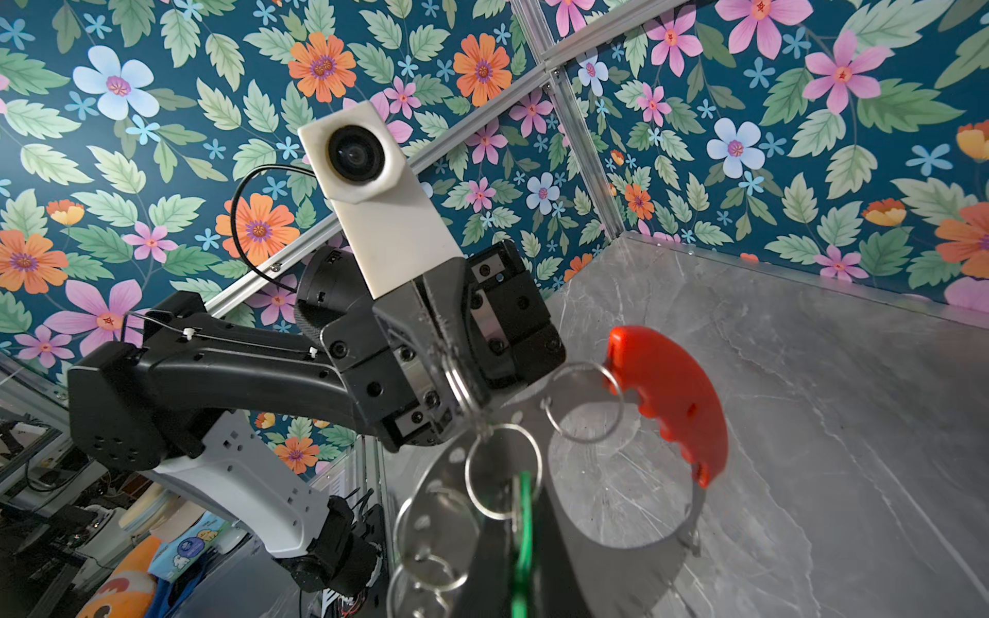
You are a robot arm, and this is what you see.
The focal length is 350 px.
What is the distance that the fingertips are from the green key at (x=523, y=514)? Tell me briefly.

I'd put it at 18 mm.

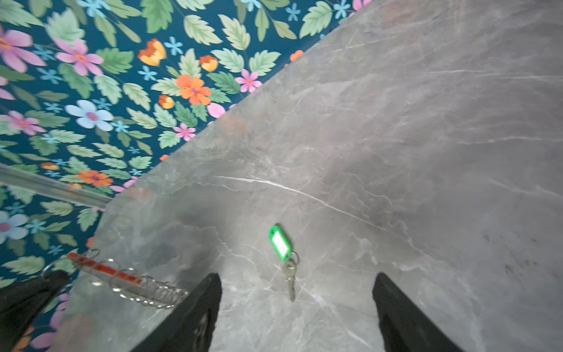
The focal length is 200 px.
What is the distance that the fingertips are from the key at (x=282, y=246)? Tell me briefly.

I'd put it at 164 mm.

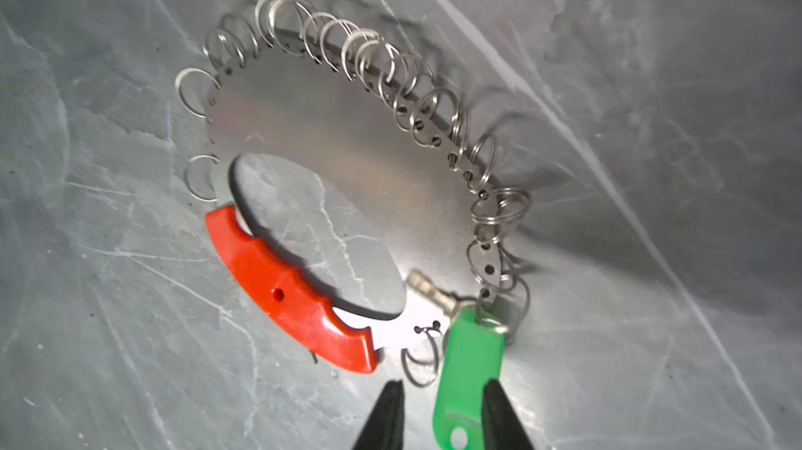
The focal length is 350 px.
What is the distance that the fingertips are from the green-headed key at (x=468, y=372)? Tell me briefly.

I'd put it at 41 mm.

